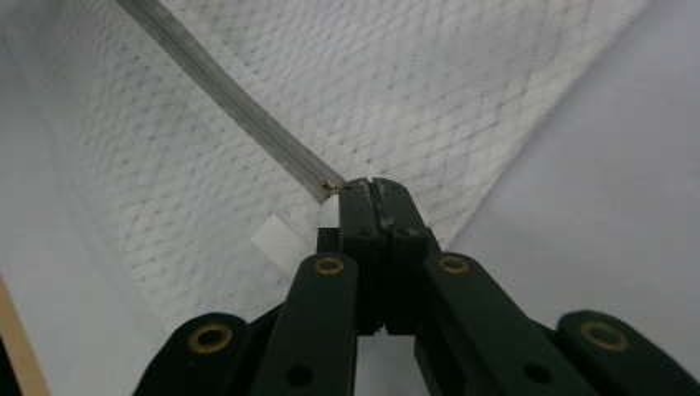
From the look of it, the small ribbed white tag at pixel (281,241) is 0.126 m from the camera.
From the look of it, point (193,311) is 0.128 m from the camera.
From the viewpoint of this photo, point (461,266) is 0.069 m away.
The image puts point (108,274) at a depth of 0.146 m.
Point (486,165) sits 0.116 m from the camera.
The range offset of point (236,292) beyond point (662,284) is 0.031 m.
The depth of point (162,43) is 0.176 m.
